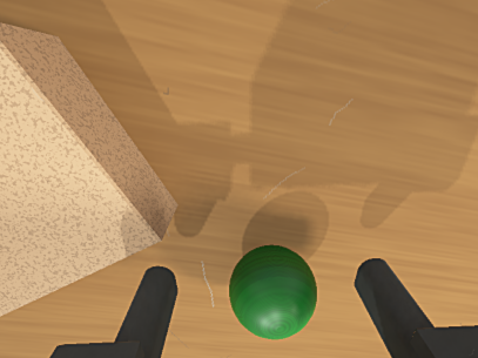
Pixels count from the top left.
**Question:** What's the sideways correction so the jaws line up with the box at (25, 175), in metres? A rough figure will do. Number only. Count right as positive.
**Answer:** -0.08

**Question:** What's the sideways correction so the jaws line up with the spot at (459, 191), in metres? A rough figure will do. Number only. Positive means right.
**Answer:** +0.10

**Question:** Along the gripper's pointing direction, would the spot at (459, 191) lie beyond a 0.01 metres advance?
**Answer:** Yes.

